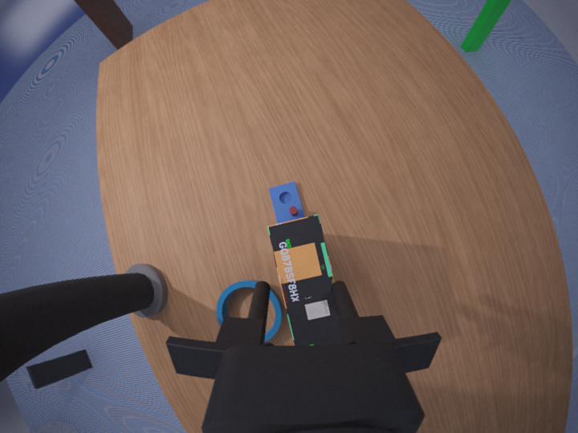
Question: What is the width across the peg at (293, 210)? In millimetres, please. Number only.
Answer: 11

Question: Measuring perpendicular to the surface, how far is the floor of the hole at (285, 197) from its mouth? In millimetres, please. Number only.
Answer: 7

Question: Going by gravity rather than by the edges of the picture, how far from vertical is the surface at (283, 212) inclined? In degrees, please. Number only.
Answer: 90

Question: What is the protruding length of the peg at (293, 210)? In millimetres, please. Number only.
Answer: 20

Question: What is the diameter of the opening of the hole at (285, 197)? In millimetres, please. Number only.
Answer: 18

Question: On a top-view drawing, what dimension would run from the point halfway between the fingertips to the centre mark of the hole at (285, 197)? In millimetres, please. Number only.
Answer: 110

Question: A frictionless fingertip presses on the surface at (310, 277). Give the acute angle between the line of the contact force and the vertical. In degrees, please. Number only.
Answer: 0

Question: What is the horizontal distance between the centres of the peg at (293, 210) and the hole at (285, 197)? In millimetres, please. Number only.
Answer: 25

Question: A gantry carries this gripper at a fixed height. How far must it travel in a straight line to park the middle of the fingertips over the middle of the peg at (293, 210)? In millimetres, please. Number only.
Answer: 86

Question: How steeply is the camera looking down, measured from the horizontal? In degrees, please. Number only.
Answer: 79

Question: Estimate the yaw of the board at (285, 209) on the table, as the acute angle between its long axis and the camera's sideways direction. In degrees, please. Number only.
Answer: 76

